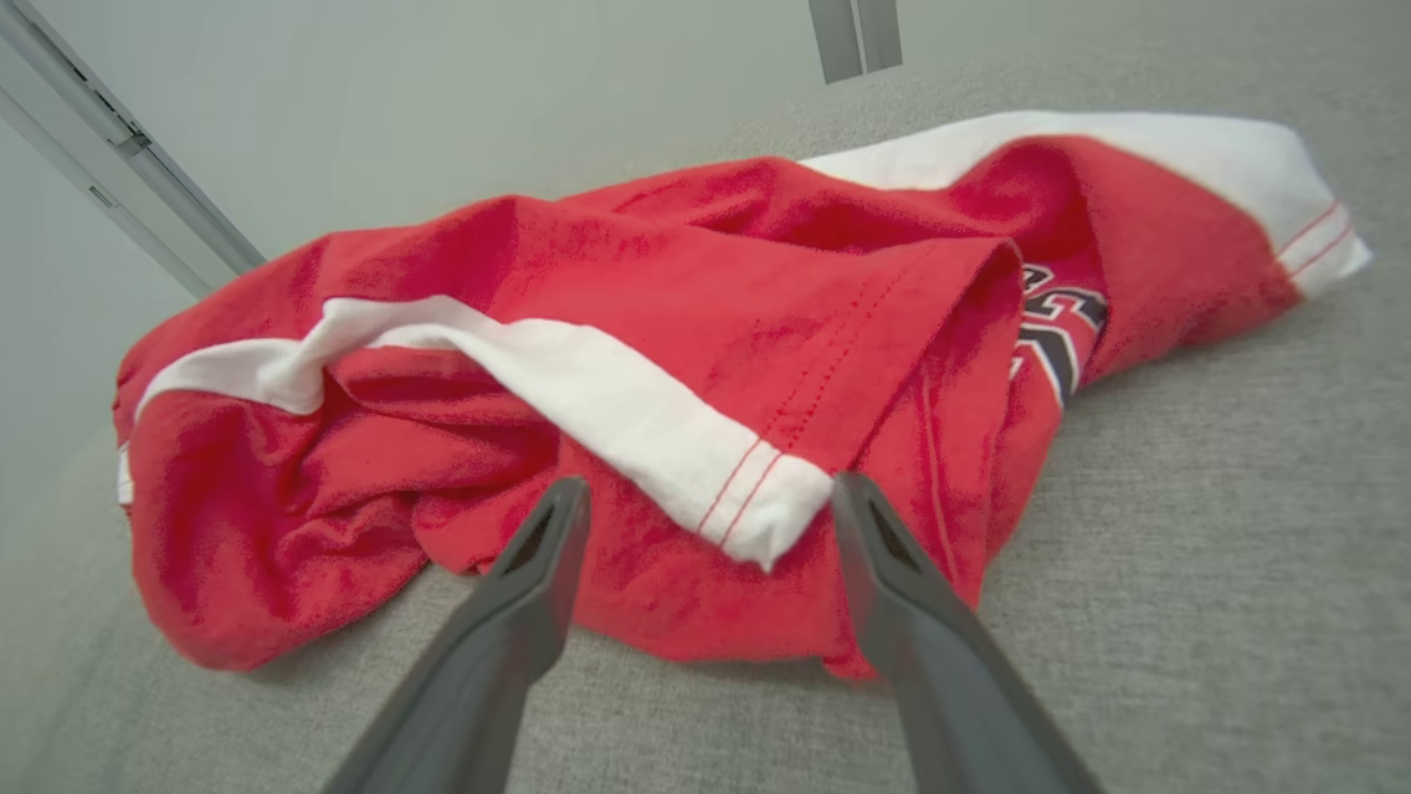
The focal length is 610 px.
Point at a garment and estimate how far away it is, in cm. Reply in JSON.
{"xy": [708, 333], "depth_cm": 13.2}
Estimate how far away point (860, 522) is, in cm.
9.4
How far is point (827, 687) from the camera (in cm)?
12.3
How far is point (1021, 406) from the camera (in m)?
0.113
